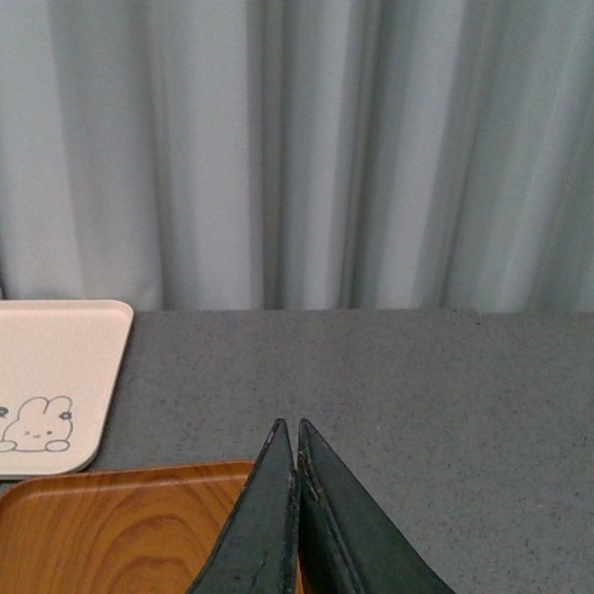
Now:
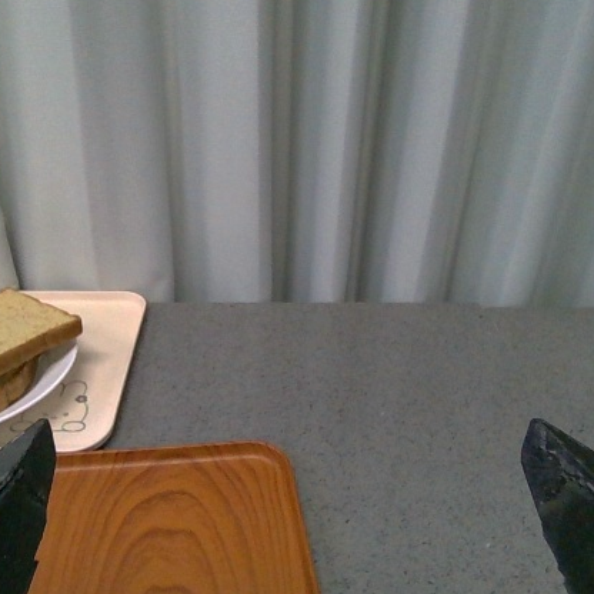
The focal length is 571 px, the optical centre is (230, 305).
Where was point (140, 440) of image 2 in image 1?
[127, 460]
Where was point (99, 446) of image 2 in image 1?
[83, 467]
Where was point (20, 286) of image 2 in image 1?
[3, 295]
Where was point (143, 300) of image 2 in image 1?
[130, 309]
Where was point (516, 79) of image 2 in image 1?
[513, 78]
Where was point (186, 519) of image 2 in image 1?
[174, 546]
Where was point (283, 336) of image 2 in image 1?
[275, 345]
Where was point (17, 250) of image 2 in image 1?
[0, 258]
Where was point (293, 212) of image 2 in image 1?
[285, 216]
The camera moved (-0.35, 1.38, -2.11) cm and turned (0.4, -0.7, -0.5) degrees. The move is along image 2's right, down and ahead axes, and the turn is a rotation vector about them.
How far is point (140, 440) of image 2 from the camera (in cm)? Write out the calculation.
In image 1: (127, 460)
Lens distortion: small
Corrected for the turn = (127, 460) rotated by (-0.4, 0.7, 0.5) degrees = (133, 463)
Disparity in y = 463 - 440 = 23 px
Pixels from centre = 463 - 305 = 158 px
Depth = (focal length * move down - pixels from centre * move ahead) / disparity = (571 * 1.38 - 158 * (-2.11)) / 23 = (787.98 - (-333.38)) / 23 = 1121.36 / 23 = 48.8 cm
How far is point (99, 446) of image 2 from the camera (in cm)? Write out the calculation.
In image 1: (83, 467)
Lens distortion: small
Corrected for the turn = (83, 467) rotated by (-0.4, 0.7, 0.5) degrees = (89, 470)
Disparity in y = 470 - 446 = 24 px
Pixels from centre = 470 - 305 = 165 px
Depth = (focal length * move down - pixels from centre * move ahead) / disparity = (571 * 1.38 - 165 * (-2.11)) / 24 = (787.98 - (-348.15)) / 24 = 1136.13 / 24 = 47.3 cm
